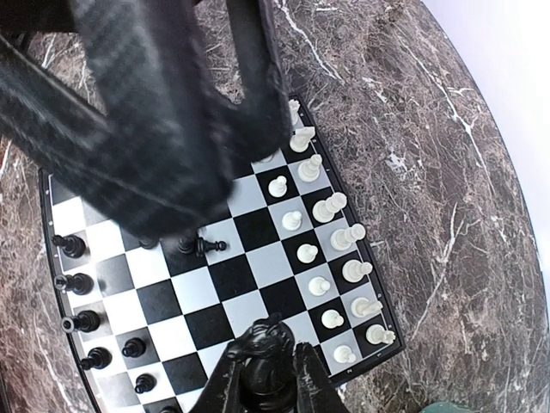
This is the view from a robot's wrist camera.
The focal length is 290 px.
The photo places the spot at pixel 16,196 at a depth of 9 inches.
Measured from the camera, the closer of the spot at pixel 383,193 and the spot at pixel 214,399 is the spot at pixel 214,399.
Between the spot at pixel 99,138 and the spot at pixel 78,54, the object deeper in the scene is the spot at pixel 78,54.
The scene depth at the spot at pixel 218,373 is 3 inches.
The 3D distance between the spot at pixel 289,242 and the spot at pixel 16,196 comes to 11 inches.
